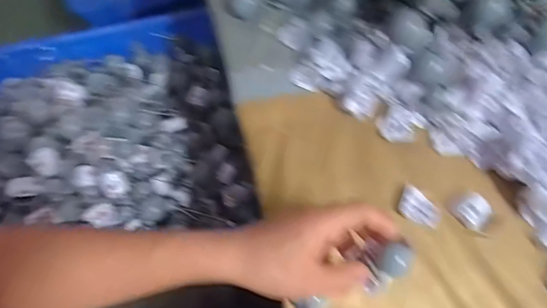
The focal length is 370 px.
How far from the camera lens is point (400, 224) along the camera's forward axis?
35.6 cm

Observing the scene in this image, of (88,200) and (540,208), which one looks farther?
(88,200)

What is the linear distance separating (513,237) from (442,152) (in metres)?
0.11

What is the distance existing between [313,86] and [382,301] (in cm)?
23.2

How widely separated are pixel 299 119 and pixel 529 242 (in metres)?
0.27

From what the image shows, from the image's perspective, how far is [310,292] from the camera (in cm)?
24.8

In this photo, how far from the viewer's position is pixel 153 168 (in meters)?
0.54

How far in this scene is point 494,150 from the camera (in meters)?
0.39

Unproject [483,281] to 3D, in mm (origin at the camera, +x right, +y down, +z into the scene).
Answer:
(202, 123, 352)

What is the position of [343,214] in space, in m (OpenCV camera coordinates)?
(0.050, 0.043, 0.259)

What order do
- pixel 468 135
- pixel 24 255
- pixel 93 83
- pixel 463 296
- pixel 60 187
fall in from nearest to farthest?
pixel 24 255 → pixel 463 296 → pixel 468 135 → pixel 60 187 → pixel 93 83

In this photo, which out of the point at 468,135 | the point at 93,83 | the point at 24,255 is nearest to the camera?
the point at 24,255

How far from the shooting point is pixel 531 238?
372 millimetres

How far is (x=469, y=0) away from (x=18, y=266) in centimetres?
44.5

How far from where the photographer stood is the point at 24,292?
23.8 cm

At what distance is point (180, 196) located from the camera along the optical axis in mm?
559

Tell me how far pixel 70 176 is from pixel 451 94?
48.0 centimetres

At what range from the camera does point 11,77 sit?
620 mm

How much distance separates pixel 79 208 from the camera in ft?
1.63

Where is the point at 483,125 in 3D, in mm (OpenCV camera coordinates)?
(224, -30, 390)

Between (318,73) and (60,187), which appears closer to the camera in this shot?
(318,73)

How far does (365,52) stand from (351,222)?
0.22 m

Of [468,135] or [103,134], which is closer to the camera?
[468,135]
